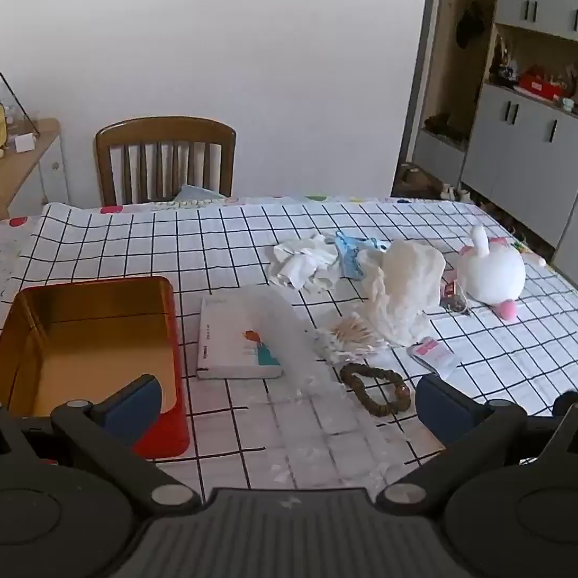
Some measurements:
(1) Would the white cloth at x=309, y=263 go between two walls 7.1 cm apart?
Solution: no
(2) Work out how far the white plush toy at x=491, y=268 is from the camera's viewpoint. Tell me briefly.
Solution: About 48.8 cm from the camera.
